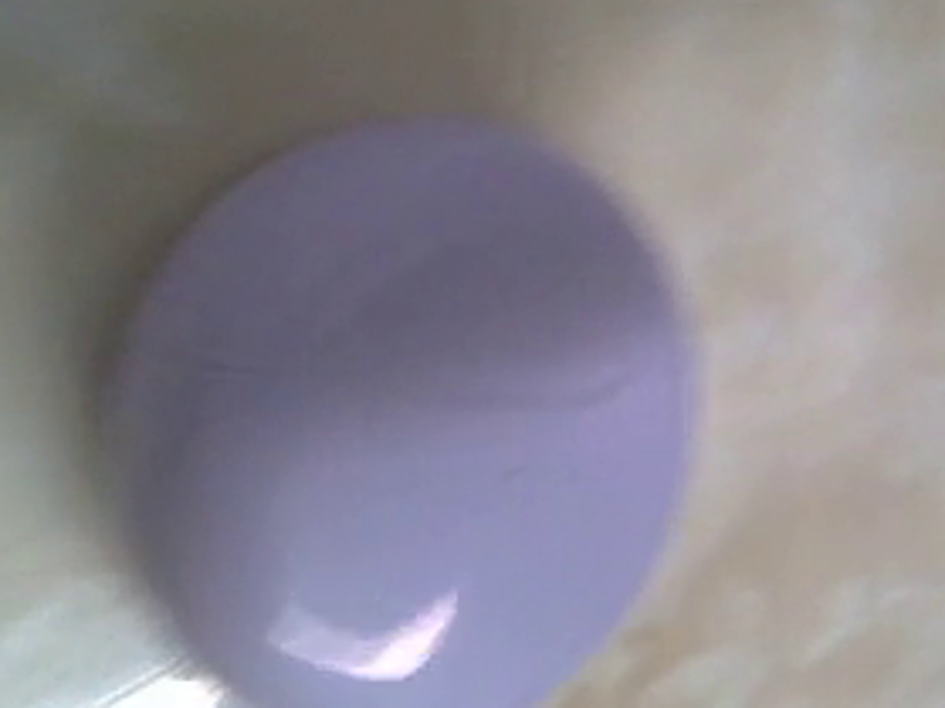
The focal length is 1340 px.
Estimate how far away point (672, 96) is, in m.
0.130
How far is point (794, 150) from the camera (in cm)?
14.4
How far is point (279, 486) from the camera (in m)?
0.092
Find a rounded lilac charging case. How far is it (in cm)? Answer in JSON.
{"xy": [404, 387], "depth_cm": 9.5}
